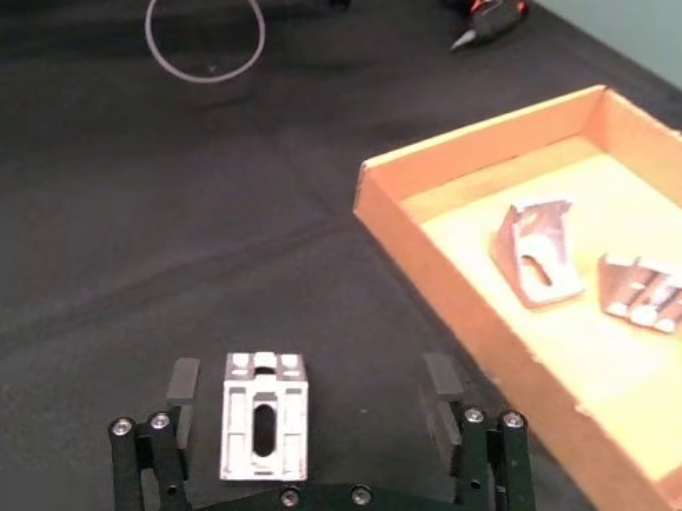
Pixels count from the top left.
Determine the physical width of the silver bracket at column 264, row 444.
around 0.034 m
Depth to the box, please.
around 0.255 m
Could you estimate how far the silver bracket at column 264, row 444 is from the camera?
around 0.220 m
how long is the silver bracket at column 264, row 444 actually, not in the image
around 0.051 m
